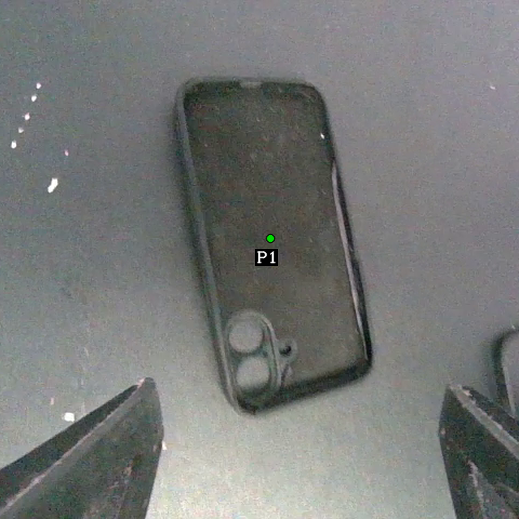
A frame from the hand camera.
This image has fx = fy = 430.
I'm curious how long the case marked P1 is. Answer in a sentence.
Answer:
A ruler laid along the case marked P1 would read about 0.154 meters.
